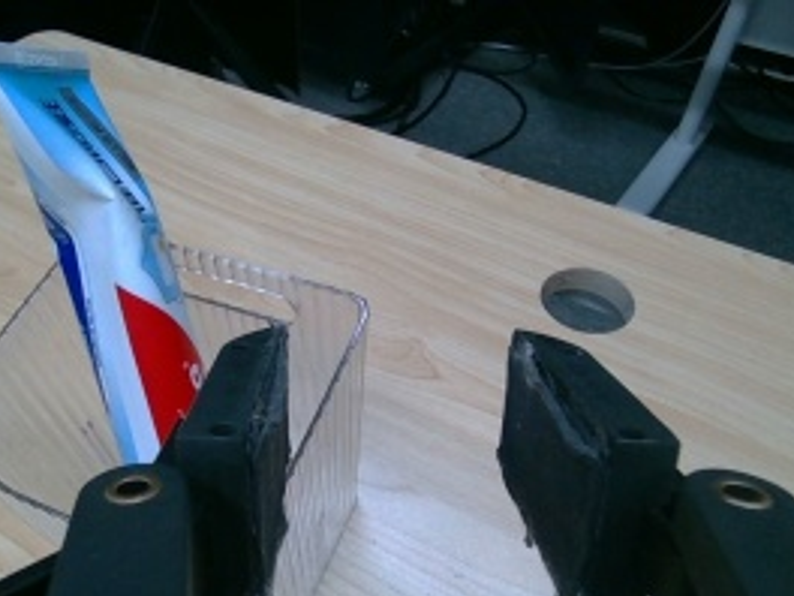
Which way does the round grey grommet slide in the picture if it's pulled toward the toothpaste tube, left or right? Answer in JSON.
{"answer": "left"}

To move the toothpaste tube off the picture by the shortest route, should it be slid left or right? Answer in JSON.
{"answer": "left"}

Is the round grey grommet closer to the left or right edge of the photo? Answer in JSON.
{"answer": "right"}

